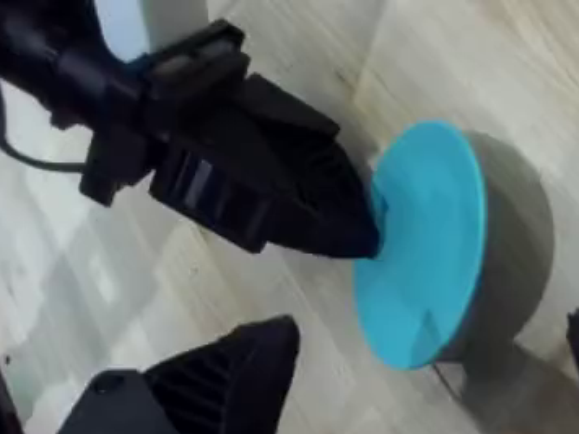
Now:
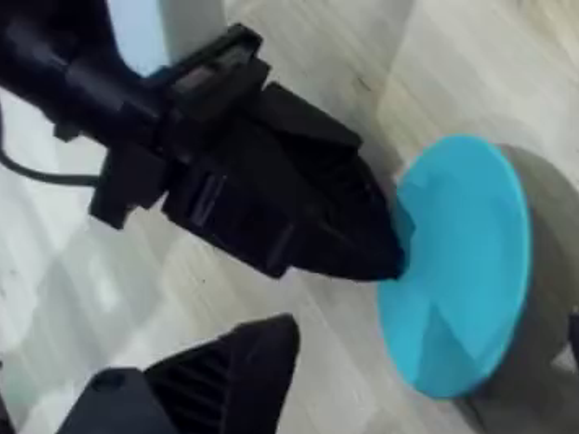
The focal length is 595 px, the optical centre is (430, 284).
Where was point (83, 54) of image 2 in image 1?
[73, 45]
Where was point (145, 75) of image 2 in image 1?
[127, 61]
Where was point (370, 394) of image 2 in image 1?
[349, 372]
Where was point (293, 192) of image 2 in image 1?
[266, 173]
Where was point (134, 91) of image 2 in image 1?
[116, 75]
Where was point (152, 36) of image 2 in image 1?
[132, 28]
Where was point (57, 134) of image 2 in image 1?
[53, 123]
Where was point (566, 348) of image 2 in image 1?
[529, 320]
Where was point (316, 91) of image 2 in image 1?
[298, 86]
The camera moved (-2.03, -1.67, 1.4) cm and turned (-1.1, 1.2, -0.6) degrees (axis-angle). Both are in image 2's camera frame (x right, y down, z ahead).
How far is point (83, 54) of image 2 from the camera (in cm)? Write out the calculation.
Match in image 1: (73, 45)
Lens distortion: small
Corrected for the turn = (73, 45) rotated by (1.1, -1.2, 0.6) degrees = (55, 25)
Parallax in y = 25 - 54 = -29 px
Pixels from centre = 25 - 284 = -259 px
Depth = (focal length * move down - pixels from centre * move ahead) / parallax = (595 * (-1.67) - (-259) * 1.4) / (-29) = (-993.65 - (-362.6)) / (-29) = -631.05 / (-29) = 21.8 cm
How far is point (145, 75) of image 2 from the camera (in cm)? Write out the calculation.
Match in image 1: (127, 61)
Lens distortion: small
Corrected for the turn = (127, 61) rotated by (1.1, -1.2, 0.6) degrees = (111, 42)
Parallax in x = 111 - 145 = -34 px
Pixels from centre = 111 - 430 = -319 px
Depth = (focal length * move right - pixels from centre * move ahead) / parallax = (595 * (-2.03) - (-319) * 1.4) / (-34) = (-1207.85 - (-446.6)) / (-34) = -761.25 / (-34) = 22.4 cm
